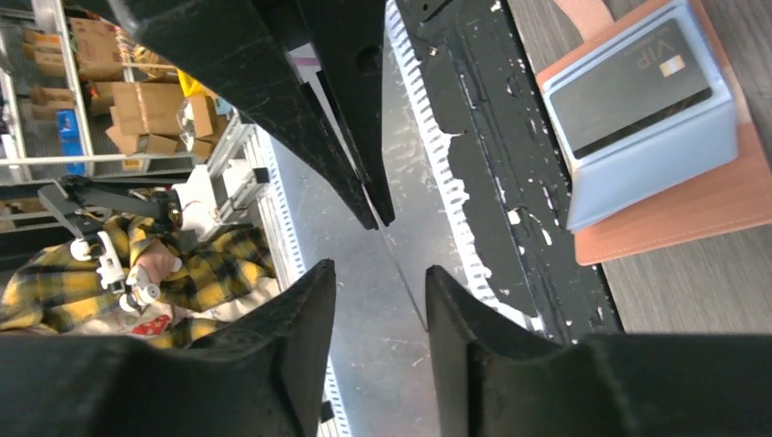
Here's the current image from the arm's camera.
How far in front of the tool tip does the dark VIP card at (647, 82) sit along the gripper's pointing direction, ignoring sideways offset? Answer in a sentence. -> It's 5.5 inches.
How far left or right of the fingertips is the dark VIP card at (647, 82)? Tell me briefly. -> Something like 6.5 inches to the right.
